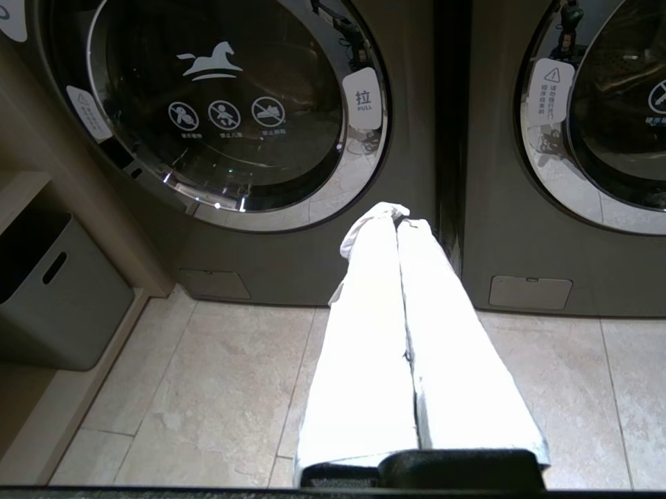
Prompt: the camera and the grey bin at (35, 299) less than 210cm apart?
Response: yes

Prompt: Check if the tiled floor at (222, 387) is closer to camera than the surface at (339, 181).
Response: no

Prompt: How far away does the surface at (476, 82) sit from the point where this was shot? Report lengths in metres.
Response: ~0.654m

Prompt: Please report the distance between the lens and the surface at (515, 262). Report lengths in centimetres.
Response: ~91.3cm

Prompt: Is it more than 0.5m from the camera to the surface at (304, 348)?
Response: yes

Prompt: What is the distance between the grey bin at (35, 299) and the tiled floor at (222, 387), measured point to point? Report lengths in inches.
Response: ~17.4in

